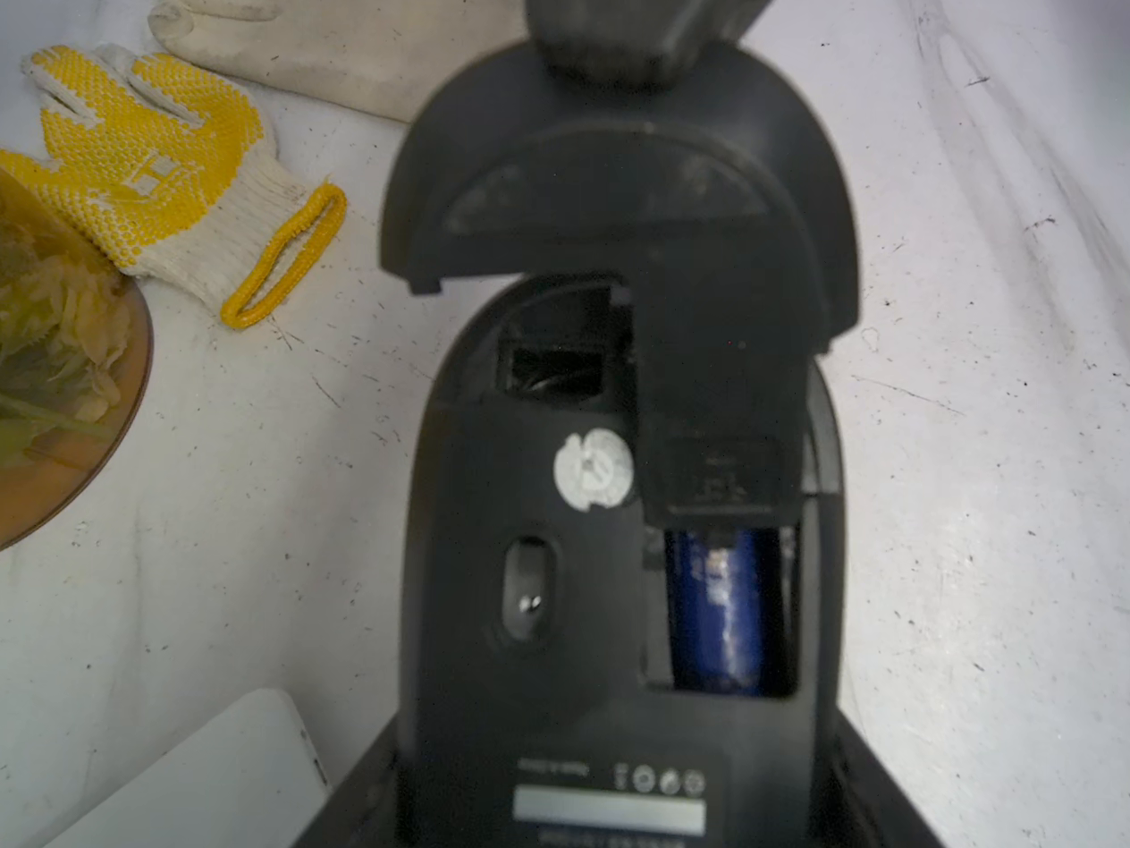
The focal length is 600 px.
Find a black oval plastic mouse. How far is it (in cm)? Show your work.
Location: (476, 675)
Edge pixels: (403, 604), (840, 619)
Apparent size = sqrt((840 - 403)^2 + (619 - 604)^2) = 437 px
Real size: about 5.5 cm
Distance from the camera = focal length * real size / apparent size = 600 * 5.5 / 437 = 7.6 cm
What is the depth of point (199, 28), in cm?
33.2
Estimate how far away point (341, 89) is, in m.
0.315
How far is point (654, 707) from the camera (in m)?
0.072
